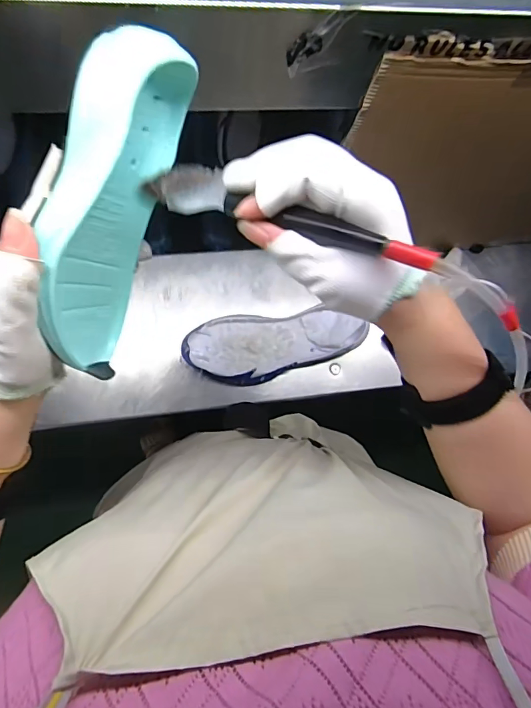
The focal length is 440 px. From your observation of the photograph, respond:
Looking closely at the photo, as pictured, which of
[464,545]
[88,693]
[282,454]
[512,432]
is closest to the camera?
[88,693]

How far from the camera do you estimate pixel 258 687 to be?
0.189 meters

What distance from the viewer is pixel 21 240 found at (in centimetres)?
22.2

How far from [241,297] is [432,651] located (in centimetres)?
52.6

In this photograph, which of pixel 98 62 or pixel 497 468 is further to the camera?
pixel 497 468

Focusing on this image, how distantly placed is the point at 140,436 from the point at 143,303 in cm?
70.4

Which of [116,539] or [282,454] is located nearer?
[116,539]

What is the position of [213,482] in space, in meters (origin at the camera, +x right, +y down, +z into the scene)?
(-0.037, 0.090, 0.310)

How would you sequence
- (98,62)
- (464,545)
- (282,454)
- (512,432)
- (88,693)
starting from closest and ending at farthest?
(88,693) → (98,62) → (464,545) → (512,432) → (282,454)

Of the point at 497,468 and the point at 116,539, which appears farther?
the point at 497,468

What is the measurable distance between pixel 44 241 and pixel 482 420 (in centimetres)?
28.4

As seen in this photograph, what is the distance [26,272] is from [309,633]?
221 mm

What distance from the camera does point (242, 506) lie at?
0.273 metres

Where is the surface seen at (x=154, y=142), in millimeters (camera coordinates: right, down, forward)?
(-69, -130, 272)

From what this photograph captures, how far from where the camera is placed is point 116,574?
0.230 m

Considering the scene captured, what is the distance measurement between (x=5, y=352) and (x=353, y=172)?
8.37 inches

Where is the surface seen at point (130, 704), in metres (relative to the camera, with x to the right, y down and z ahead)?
(-0.057, 0.148, 0.186)

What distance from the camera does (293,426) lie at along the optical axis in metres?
0.515

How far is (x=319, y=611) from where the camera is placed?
0.209 meters

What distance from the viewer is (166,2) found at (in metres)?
0.256

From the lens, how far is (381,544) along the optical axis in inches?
9.44

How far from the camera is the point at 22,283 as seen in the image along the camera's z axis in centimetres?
22.3

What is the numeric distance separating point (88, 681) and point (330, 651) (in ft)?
0.347
